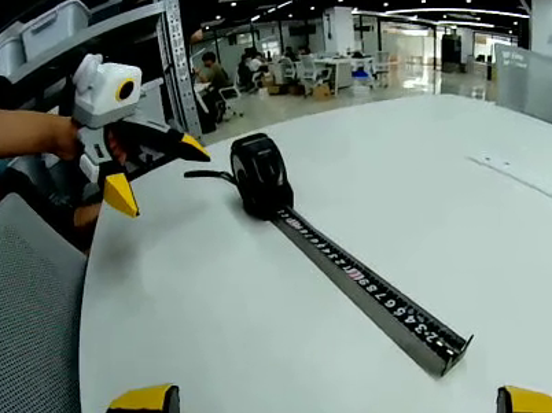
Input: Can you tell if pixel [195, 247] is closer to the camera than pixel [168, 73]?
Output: yes
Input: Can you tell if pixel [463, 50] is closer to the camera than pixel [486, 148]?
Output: no
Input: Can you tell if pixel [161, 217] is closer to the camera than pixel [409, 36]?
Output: yes
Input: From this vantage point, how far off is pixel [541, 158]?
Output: 0.355 m
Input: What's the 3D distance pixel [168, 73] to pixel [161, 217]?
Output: 0.940 m
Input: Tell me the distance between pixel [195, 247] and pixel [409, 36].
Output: 6.272 m
